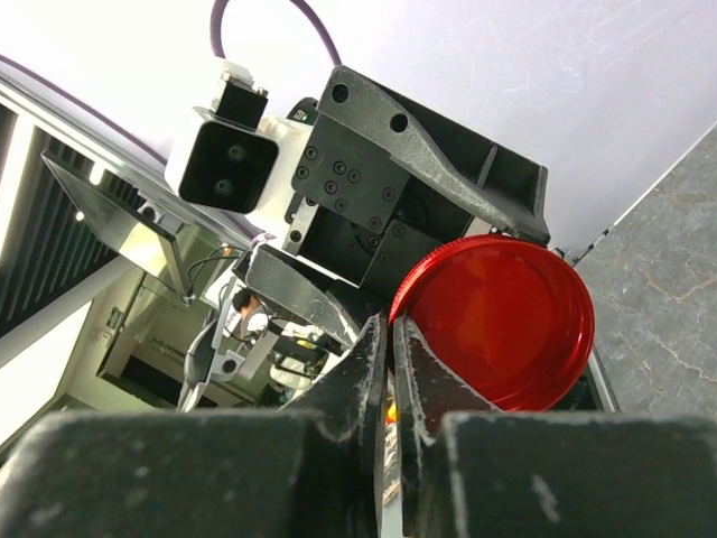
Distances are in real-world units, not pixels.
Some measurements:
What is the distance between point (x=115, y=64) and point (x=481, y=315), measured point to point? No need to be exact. Approximately 75 cm
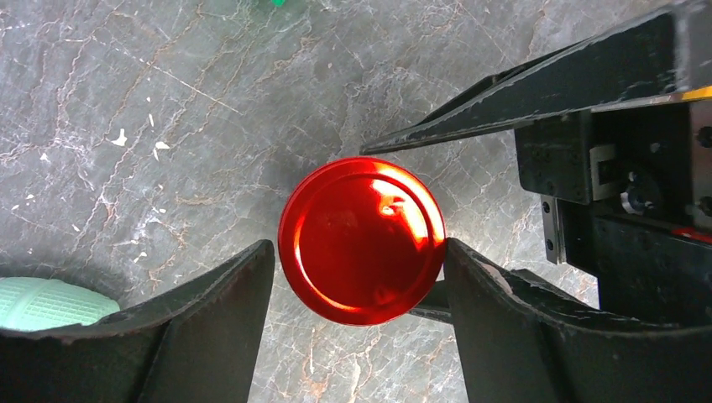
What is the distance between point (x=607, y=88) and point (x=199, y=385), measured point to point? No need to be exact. Approximately 13 cm
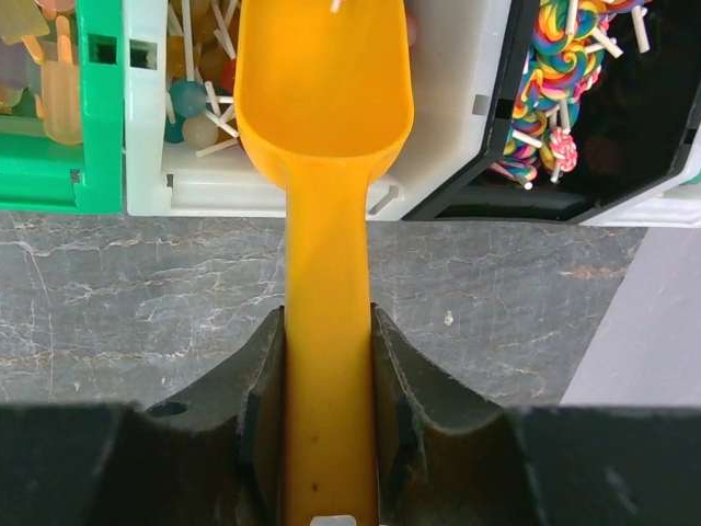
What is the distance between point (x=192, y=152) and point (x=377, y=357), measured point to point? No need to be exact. Approximately 12 cm
